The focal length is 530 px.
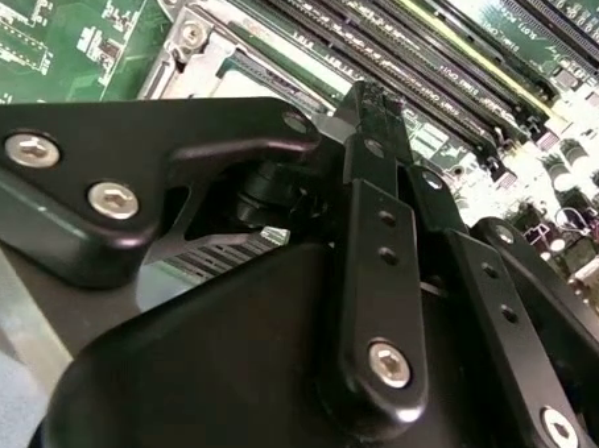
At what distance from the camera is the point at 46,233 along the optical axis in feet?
0.235

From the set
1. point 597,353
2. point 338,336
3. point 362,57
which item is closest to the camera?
point 338,336

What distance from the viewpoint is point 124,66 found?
0.199 metres

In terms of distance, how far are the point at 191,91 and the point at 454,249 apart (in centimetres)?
12.8

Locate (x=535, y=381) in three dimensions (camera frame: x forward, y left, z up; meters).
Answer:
(0.077, -0.036, -0.024)

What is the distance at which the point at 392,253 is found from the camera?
0.090 meters

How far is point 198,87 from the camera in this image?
194mm

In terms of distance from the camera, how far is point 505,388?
7.5 cm

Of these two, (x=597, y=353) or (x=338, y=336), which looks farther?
(x=597, y=353)

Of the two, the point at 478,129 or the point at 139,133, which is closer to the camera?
the point at 139,133

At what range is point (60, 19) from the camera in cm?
19.0

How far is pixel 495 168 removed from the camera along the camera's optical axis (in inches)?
7.60

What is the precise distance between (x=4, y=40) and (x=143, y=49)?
0.052 meters

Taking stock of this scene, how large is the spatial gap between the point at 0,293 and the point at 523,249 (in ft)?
0.353

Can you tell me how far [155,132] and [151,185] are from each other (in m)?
0.015

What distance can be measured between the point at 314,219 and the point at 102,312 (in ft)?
0.175

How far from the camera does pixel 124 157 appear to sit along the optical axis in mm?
84

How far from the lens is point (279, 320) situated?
7.7 cm

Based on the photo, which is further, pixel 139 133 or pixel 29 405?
pixel 29 405

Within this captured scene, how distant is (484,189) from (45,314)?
0.187 metres

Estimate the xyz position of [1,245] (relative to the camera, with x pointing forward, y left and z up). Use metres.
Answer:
(0.075, 0.041, -0.003)

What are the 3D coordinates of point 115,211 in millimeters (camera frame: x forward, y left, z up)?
(75, 26, 2)

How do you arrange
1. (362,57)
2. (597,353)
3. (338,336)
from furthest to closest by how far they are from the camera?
(362,57) > (597,353) > (338,336)
